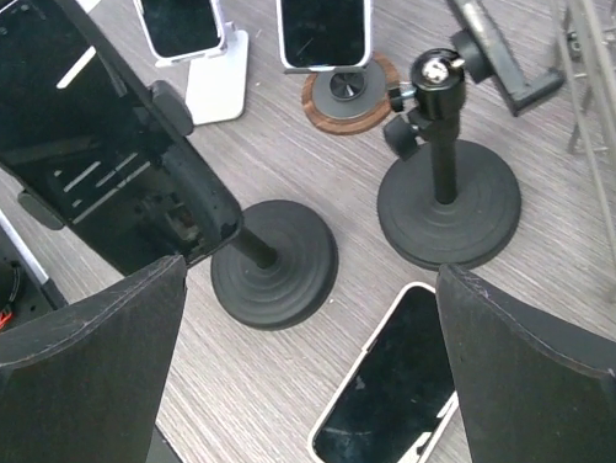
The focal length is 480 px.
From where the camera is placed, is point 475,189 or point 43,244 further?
point 43,244

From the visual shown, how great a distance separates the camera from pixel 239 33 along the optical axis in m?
0.51

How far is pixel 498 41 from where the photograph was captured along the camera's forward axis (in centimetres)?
20.8

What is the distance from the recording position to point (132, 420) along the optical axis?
0.11m

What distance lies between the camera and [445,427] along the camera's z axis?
33.3cm

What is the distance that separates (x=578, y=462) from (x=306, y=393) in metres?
0.32

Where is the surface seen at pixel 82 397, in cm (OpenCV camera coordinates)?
(-4.1, 3.0, 8.9)

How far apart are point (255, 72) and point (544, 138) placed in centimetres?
28.7

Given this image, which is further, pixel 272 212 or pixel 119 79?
pixel 272 212

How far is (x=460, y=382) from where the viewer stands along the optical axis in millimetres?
125

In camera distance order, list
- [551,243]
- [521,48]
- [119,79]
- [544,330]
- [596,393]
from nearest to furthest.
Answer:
[596,393] → [544,330] → [119,79] → [551,243] → [521,48]

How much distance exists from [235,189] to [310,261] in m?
0.12

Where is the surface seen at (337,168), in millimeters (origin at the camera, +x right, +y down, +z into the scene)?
(27, -57, 431)

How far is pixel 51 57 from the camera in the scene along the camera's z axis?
0.661 feet

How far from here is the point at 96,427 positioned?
0.10 metres

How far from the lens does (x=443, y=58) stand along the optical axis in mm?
231

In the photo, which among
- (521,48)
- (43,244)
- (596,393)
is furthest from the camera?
(43,244)

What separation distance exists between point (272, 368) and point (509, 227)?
21.4cm

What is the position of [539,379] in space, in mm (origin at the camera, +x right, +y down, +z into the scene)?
(39, 25, 80)

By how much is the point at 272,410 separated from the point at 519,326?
319 millimetres

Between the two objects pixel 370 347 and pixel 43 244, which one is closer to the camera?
pixel 370 347

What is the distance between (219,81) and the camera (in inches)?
19.56

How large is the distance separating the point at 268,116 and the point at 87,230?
262 millimetres
